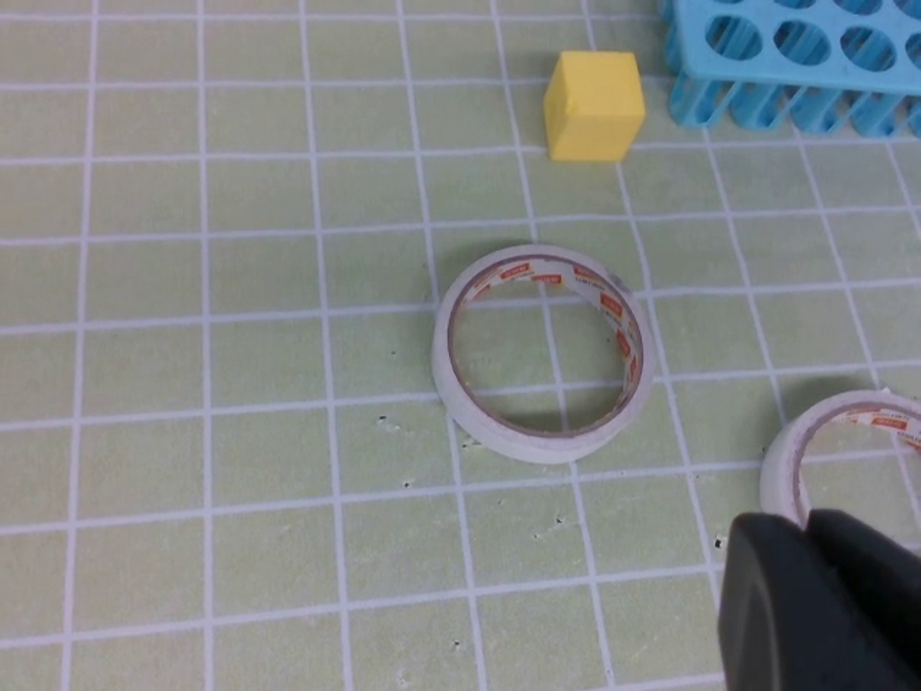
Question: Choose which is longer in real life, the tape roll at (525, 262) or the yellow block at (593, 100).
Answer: the tape roll

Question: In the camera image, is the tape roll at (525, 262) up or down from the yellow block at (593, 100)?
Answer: down

